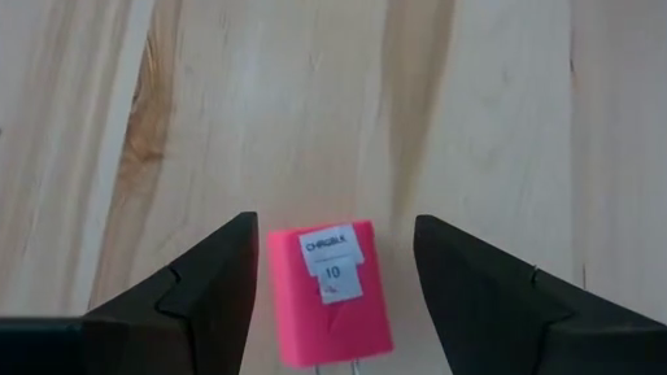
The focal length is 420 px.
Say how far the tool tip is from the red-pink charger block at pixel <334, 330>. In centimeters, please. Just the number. 3.0
